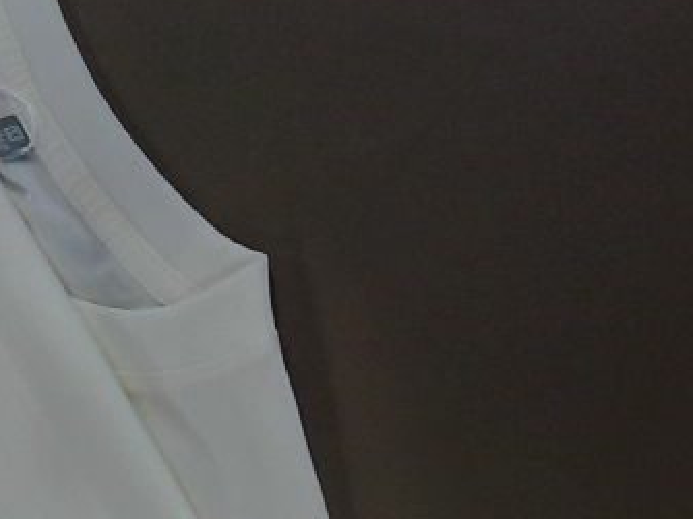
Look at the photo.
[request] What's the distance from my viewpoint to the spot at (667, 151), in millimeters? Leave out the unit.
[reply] 259
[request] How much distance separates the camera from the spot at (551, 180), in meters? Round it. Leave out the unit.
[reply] 0.27
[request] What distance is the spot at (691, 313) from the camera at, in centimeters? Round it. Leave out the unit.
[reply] 26
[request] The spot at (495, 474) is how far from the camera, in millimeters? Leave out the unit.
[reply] 266
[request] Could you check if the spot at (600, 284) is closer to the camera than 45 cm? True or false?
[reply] true
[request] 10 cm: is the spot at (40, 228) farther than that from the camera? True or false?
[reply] true
